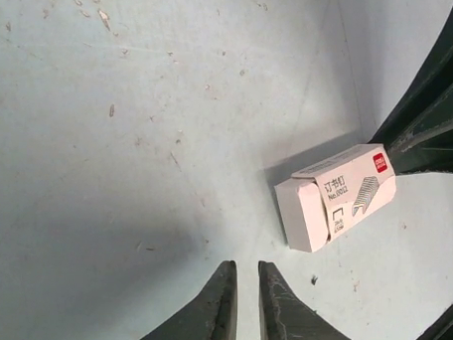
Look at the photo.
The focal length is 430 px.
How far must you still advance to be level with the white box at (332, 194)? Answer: 42 millimeters.
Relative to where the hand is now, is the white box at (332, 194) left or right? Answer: Right.
